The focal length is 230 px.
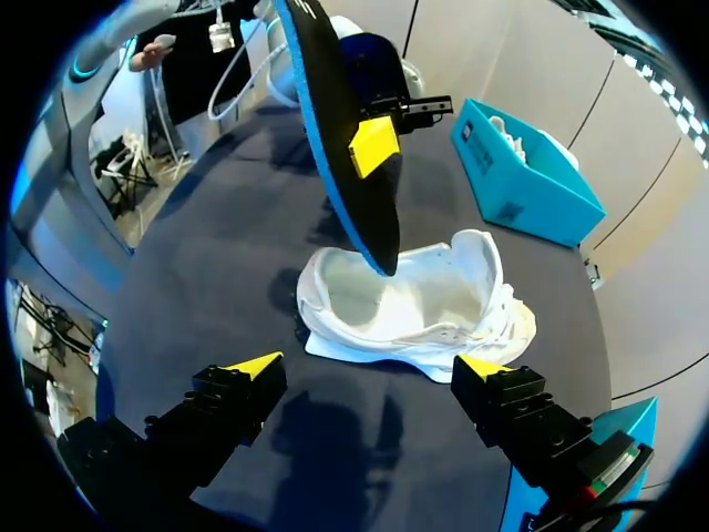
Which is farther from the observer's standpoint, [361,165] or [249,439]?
[361,165]

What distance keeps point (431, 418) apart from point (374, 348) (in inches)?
5.09

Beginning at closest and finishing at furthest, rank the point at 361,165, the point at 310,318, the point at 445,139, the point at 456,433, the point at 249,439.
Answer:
the point at 249,439 → the point at 361,165 → the point at 310,318 → the point at 456,433 → the point at 445,139

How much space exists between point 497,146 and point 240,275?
1.573 feet

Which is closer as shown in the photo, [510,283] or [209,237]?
[209,237]

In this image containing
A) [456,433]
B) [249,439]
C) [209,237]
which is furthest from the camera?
[209,237]

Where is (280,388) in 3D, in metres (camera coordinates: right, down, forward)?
(-0.047, 0.061, 0.106)

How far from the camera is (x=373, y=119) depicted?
125mm

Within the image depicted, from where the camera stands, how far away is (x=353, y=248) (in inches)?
12.70

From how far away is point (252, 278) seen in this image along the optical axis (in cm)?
27.8

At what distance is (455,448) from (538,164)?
0.763 meters

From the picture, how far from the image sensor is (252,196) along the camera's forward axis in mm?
351

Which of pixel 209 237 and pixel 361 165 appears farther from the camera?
pixel 209 237

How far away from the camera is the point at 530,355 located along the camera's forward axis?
0.273 meters

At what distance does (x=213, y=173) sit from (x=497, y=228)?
0.588 m

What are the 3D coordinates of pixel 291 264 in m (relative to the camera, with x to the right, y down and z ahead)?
(-0.104, -0.011, 0.297)

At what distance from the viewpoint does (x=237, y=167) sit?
38.9 centimetres

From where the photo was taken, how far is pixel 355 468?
0.601 feet

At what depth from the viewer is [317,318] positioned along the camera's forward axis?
18.0 centimetres

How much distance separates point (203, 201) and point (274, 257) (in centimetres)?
21.1

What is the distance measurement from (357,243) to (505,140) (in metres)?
0.394

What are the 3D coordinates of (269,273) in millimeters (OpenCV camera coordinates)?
(-131, 1, 286)

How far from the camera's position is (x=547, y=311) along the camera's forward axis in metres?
0.317
